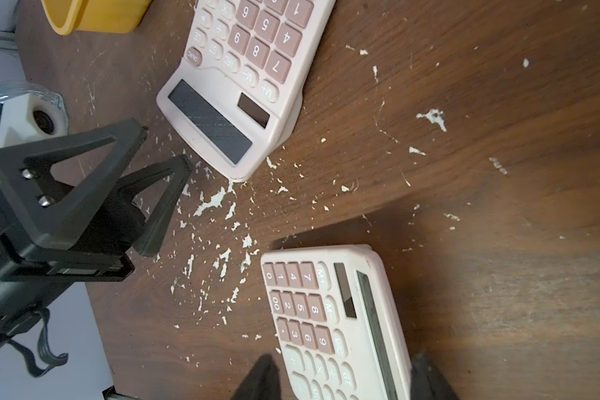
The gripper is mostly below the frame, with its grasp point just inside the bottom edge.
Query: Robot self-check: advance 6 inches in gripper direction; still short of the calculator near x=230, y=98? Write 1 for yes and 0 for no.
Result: 1
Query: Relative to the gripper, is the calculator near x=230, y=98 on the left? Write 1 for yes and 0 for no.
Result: 1
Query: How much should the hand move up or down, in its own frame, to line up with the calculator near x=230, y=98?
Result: up: 1.5 inches
